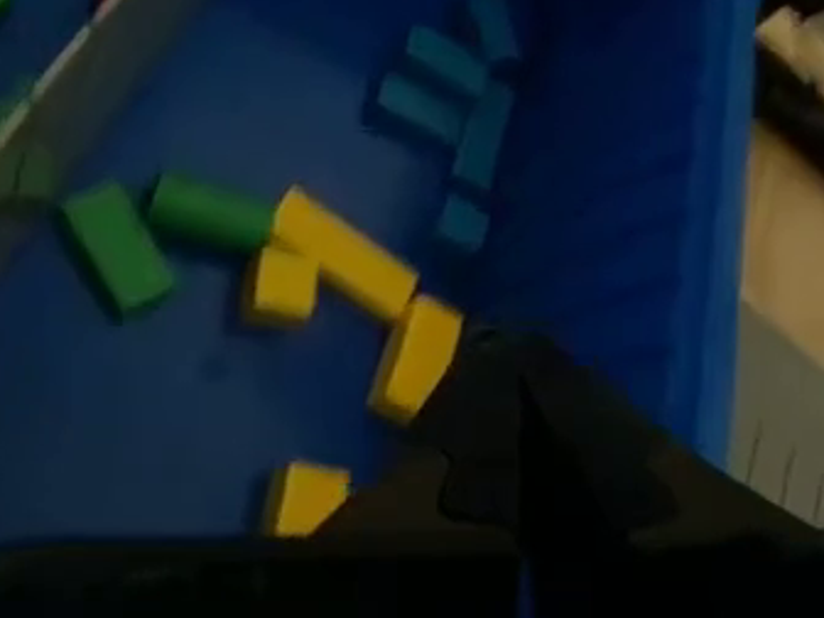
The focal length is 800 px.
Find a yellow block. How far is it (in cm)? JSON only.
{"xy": [369, 275], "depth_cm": 43.2}
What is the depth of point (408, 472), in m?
0.066
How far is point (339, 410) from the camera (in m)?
0.413
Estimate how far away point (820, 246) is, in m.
0.692
